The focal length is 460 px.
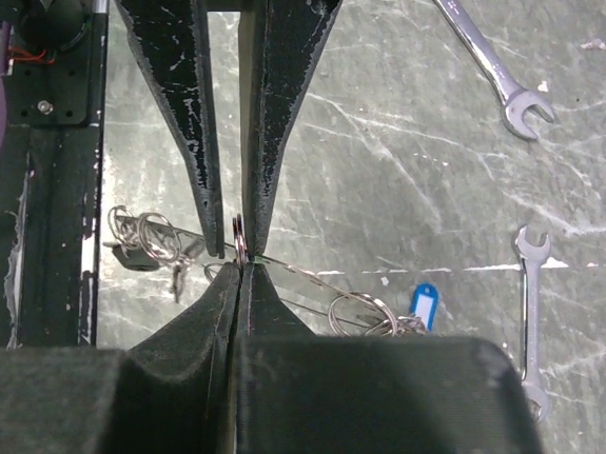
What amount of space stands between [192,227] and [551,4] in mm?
439

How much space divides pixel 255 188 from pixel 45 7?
0.301 metres

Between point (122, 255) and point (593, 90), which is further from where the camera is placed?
point (593, 90)

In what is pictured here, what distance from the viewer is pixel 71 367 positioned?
3.2 cm

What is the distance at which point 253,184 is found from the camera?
121mm

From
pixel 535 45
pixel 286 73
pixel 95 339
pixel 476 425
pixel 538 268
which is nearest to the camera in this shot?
pixel 476 425

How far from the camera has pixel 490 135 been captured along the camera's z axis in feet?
1.512

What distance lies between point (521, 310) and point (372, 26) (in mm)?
307

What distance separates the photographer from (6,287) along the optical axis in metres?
0.370

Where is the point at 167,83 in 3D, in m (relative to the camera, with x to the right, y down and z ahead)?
(-0.031, -0.032, 0.099)

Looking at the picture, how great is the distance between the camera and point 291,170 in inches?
16.80

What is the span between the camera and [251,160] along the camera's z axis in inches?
4.60

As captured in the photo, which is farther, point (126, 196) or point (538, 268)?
point (538, 268)

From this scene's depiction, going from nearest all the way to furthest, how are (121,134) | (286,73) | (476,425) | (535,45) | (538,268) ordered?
(476,425) < (286,73) < (121,134) < (538,268) < (535,45)

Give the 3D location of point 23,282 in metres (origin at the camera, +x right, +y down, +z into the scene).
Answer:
(-0.241, 0.048, 0.374)

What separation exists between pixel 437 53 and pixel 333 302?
271 millimetres

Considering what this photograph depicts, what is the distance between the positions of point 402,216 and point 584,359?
208 millimetres

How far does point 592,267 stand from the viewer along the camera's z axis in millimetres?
454

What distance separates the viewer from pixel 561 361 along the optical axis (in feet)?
1.426

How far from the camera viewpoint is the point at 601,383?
0.437 metres

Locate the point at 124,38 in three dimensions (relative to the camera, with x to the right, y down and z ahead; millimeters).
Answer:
(-173, -183, 424)

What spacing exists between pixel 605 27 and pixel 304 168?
14.10 inches

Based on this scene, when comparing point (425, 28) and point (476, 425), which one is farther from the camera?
point (425, 28)
